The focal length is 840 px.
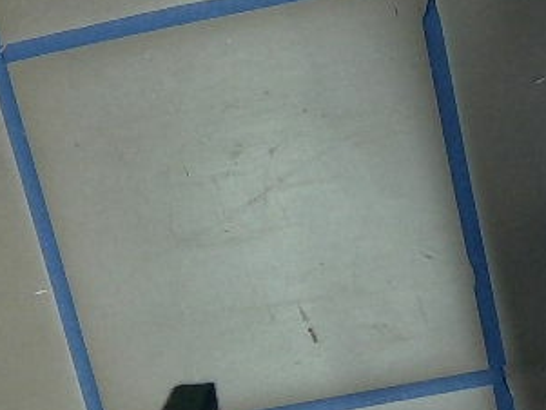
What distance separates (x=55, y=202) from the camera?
506 millimetres

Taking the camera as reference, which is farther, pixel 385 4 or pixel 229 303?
pixel 229 303

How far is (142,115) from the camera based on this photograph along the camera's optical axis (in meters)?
0.483

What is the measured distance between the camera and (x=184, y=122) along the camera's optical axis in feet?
1.572

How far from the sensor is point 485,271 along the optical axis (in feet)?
1.540

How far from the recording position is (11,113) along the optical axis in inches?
19.55

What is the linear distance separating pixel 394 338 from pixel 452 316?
0.119 feet

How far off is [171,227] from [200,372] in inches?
3.54

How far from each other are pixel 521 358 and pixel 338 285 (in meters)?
0.114

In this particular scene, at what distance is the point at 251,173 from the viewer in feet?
1.575

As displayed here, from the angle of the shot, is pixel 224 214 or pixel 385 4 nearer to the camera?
pixel 385 4

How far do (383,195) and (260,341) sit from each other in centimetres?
11.5

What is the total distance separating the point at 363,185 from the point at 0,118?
0.209 metres

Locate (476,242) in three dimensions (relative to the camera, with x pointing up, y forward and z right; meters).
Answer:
(-0.021, 0.466, 0.114)

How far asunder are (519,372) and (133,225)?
0.239 m

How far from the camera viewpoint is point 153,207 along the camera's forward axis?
1.627 ft

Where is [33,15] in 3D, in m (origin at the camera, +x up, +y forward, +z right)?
(0.105, 0.479, -0.131)

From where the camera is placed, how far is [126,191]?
0.496 metres

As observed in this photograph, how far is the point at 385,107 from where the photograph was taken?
0.456m

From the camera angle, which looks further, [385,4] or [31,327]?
[31,327]

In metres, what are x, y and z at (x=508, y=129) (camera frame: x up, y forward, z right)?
(0.041, 0.446, 0.128)
